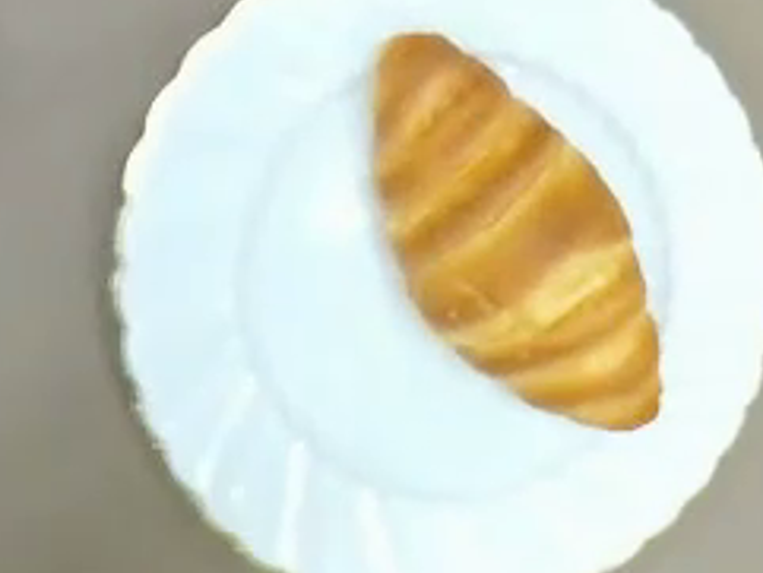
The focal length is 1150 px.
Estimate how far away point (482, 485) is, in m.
0.379
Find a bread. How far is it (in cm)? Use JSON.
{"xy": [514, 232], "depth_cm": 32.7}
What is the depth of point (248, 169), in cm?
34.3
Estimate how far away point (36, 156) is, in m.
0.341
